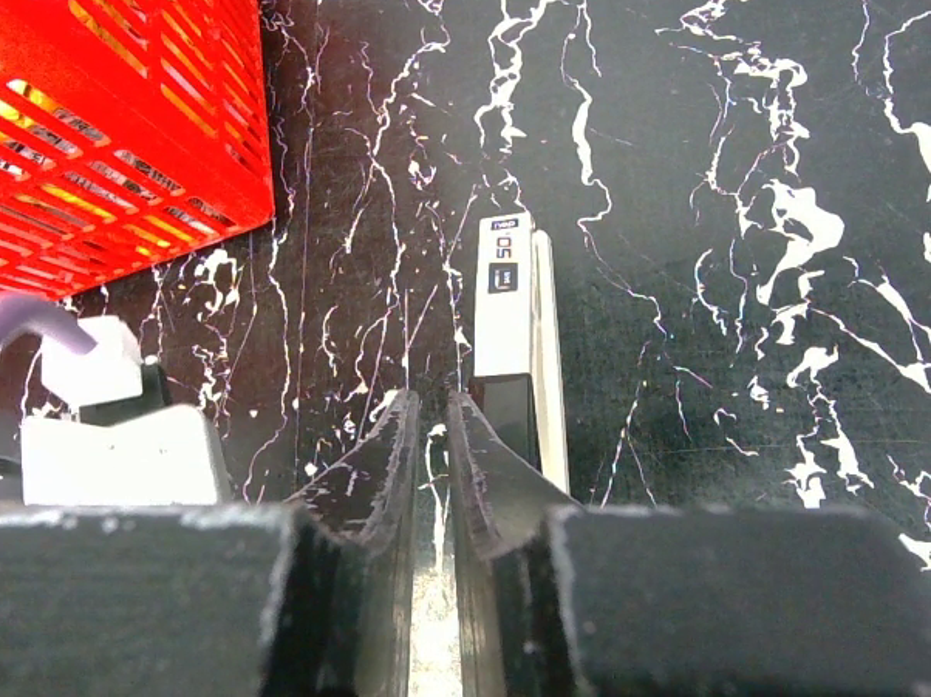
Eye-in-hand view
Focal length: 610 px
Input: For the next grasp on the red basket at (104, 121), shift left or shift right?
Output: Aligning the TCP with the red basket requires a shift to the left.
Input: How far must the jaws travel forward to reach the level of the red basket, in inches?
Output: To be level with the red basket, the gripper must still advance 5.5 inches.
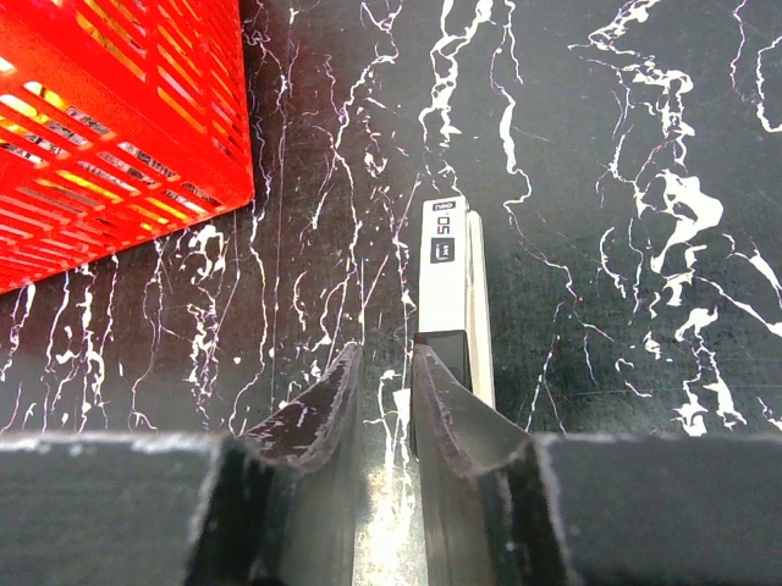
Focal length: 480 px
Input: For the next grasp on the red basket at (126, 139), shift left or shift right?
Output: Aligning the TCP with the red basket requires a shift to the left.
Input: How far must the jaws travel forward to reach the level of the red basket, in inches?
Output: To be level with the red basket, the gripper must still advance 5.4 inches.
